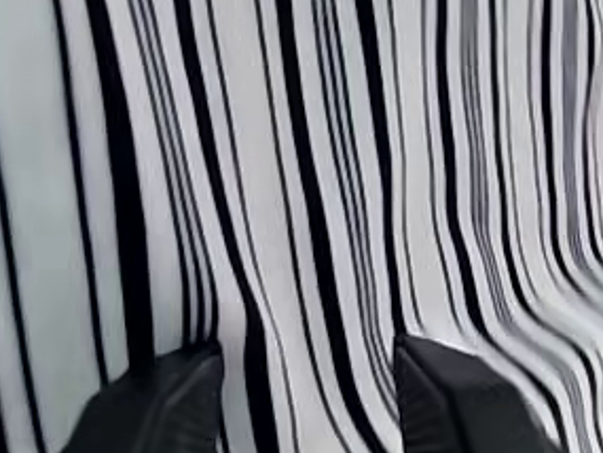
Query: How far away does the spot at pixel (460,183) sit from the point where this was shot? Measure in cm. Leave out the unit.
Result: 13.4
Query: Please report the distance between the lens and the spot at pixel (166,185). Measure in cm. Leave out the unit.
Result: 9.6
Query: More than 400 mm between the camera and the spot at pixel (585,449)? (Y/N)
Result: N
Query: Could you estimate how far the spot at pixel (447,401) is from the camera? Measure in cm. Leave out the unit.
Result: 7.2
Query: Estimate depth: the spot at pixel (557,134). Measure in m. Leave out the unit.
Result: 0.156
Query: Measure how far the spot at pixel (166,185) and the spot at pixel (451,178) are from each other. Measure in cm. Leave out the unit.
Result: 6.3
